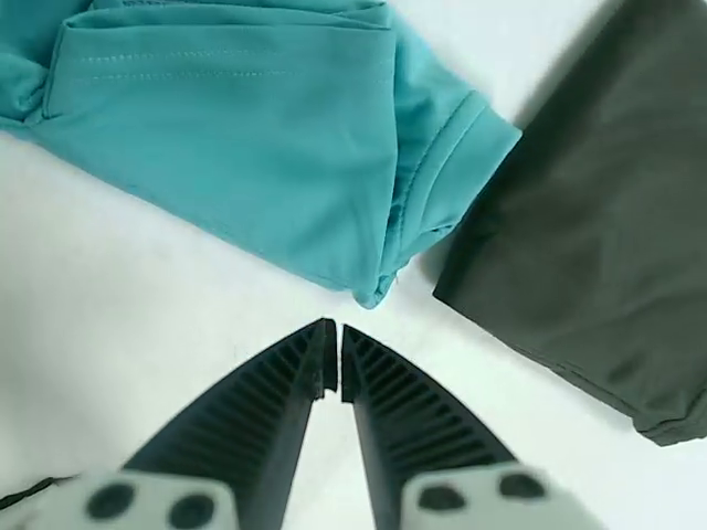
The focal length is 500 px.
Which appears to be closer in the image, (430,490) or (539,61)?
(430,490)

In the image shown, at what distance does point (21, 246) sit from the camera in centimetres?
20.8

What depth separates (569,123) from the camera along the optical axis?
201mm

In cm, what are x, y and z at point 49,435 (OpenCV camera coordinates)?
(-14.6, 7.9, 23.2)

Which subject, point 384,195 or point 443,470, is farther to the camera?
point 384,195

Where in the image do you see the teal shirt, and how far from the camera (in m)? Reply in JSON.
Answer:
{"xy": [244, 133], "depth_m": 0.185}

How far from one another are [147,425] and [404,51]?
7.90 inches

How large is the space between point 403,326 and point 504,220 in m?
0.069

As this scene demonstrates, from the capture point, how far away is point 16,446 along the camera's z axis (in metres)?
0.231

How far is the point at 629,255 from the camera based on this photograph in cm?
20.9

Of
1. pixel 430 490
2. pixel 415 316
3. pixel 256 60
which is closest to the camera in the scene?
pixel 430 490

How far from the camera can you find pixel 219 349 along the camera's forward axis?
0.230m

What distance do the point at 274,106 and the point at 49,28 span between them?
0.286 ft

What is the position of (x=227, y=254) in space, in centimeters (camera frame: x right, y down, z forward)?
(-6.0, -0.5, 21.8)

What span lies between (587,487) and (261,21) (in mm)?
278

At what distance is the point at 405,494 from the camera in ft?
0.245

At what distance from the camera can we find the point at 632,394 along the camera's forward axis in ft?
0.763

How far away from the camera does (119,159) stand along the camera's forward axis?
18.8 cm
